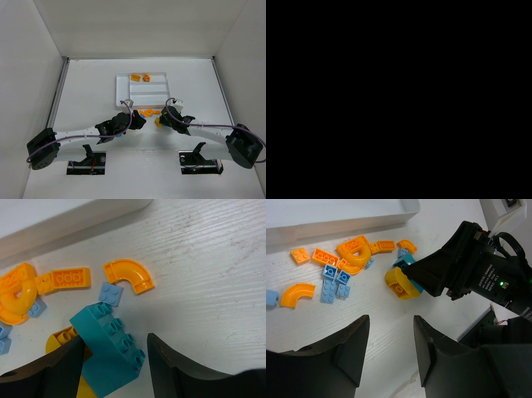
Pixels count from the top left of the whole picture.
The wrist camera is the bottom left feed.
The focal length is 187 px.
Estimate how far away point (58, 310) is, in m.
0.176
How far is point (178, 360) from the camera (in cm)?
8.9
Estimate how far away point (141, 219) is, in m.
0.143
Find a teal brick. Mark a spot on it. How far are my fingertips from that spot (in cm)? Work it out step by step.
Where the fingertips would meet: at (115, 337), depth ≈ 14.9 cm
Teal brick: at (109, 350), depth ≈ 13.3 cm
Forward = object depth - fingertip depth = 13.3 - 14.9 = -1.6 cm
Right of the fingertips ≈ -0.4 cm
Down from the fingertips ≈ 0.7 cm
Distance = √(forward² + right² + down²) = √((-1.6)² + (-0.4)² + 0.7²) = 1.8 cm
